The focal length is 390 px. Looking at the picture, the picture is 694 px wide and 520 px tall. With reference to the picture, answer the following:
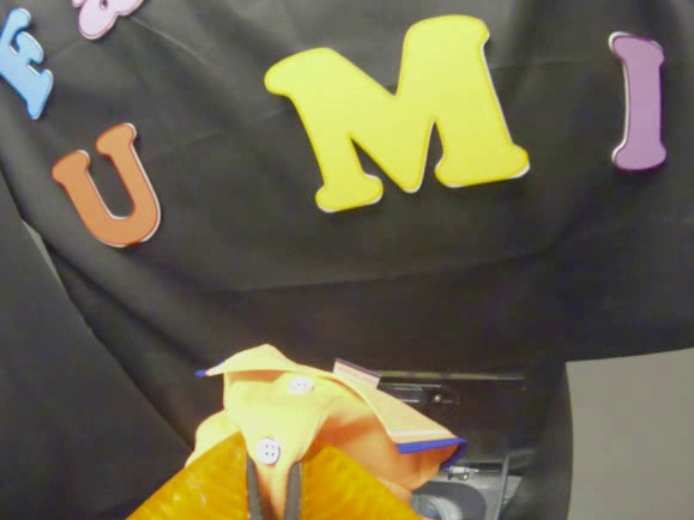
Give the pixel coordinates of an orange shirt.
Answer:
(300, 415)

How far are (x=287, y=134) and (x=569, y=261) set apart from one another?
578 millimetres

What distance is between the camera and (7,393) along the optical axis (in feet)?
2.300

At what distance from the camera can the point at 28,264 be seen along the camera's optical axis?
0.795 m

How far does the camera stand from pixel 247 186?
2.293 feet

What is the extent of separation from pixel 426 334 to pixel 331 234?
30.9 centimetres

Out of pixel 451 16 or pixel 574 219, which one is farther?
pixel 574 219

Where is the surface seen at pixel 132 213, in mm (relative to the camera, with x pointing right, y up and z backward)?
(-486, 128, -785)

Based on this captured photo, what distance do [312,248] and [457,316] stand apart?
12.87 inches

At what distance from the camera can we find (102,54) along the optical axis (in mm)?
578

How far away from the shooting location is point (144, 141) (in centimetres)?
68.6

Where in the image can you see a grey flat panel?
(668, 453)

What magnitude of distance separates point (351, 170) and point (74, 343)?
941 millimetres

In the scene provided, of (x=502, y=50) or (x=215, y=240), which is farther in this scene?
(x=215, y=240)

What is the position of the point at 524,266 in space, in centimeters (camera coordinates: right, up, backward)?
(33.4, -1.0, -66.8)

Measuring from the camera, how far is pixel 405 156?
60.6 cm

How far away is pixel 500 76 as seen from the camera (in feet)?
1.659

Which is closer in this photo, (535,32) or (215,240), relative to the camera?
(535,32)

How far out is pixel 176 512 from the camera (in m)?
0.073
